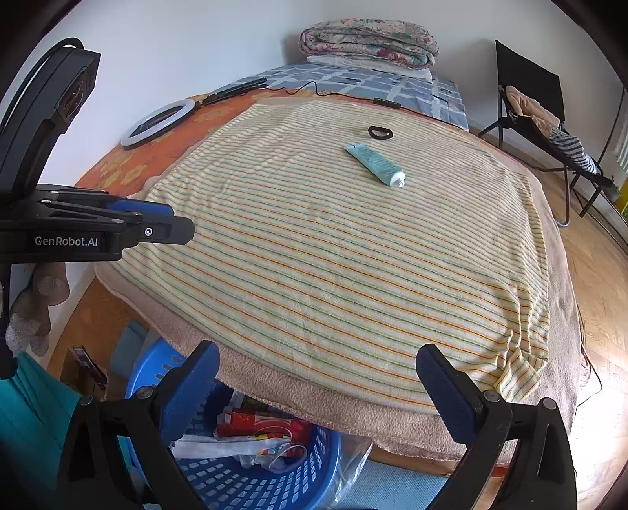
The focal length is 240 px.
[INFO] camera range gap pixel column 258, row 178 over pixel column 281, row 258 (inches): 2.5
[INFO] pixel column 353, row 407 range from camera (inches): 5.9
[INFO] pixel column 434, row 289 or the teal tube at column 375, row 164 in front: pixel column 434, row 289
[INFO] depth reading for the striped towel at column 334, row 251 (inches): 8.5
